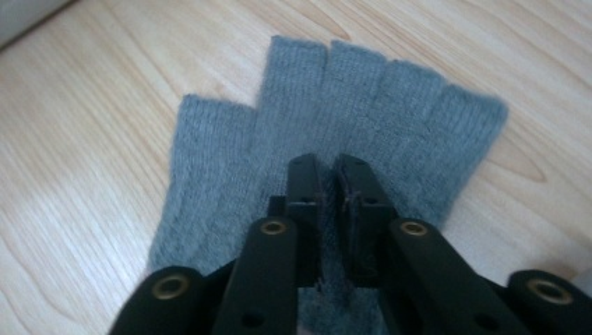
<question>Let me know how far beyond the grey fingerless knit glove at pixel <362, 105> pixel <116, 45> sits along the viewing direction.</question>
<answer>approximately 3.5 cm</answer>
<question>Let me know how far beyond pixel <289, 119> pixel <432, 28> sits along the viewing direction.</question>
<answer>approximately 3.6 cm</answer>
<question>Between pixel <432, 28> and the grey fingerless knit glove at pixel <362, 105>, how far is it?</question>
<answer>approximately 7.0 cm</answer>
<question>What's the depth to pixel <494, 148>?</question>
<answer>approximately 12.1 cm</answer>
